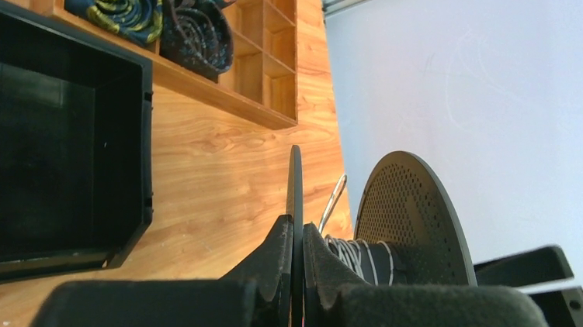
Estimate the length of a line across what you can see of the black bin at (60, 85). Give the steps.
Real size ≈ 18.2 cm
Edges: (58, 22), (58, 272)
Size in the image = 272 - 22 = 250 px
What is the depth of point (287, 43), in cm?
56.1
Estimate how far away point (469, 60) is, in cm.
69.7
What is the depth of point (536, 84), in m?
0.643
